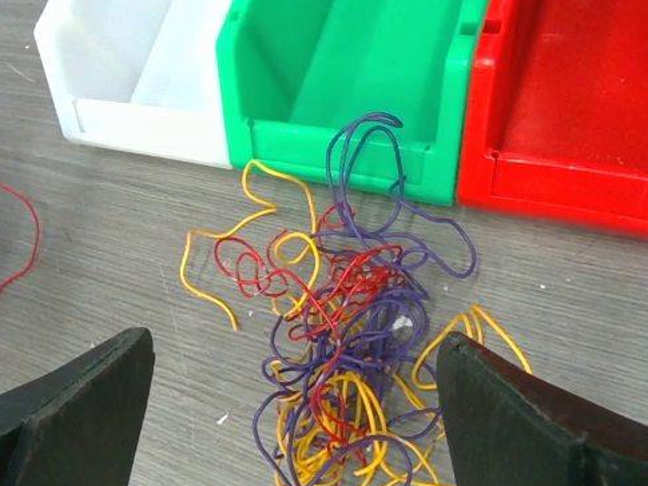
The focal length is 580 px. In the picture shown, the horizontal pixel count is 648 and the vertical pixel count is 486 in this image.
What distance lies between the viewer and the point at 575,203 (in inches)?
9.84

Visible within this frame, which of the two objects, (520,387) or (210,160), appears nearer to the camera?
(520,387)

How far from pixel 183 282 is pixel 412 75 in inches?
6.92

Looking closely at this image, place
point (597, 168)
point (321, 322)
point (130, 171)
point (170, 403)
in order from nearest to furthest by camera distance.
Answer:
point (597, 168) < point (321, 322) < point (170, 403) < point (130, 171)

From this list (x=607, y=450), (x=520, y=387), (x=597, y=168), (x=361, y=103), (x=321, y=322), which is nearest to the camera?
(x=607, y=450)

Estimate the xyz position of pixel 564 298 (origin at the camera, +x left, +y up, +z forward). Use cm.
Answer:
(-11.2, -2.6, 27.2)

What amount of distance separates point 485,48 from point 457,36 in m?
0.014

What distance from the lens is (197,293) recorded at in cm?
32.7

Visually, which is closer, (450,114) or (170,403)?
(450,114)

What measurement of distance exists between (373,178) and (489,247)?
0.068 m

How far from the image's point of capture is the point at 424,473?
0.860ft

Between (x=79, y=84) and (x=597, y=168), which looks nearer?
(x=597, y=168)

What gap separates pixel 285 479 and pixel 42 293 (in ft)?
0.656

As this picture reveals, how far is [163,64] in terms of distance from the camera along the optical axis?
0.392 m

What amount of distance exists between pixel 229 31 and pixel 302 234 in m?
0.108

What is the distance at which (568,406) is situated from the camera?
0.307 ft

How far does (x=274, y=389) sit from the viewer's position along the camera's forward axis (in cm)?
29.5

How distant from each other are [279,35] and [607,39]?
0.170 m

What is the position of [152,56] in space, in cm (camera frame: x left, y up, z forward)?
(11.7, 12.7, 39.7)

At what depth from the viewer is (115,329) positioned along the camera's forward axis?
33.5cm

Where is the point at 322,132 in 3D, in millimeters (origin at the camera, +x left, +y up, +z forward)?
(1, 53, 286)

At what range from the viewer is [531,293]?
277 mm

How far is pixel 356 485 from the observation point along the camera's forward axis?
0.878 ft
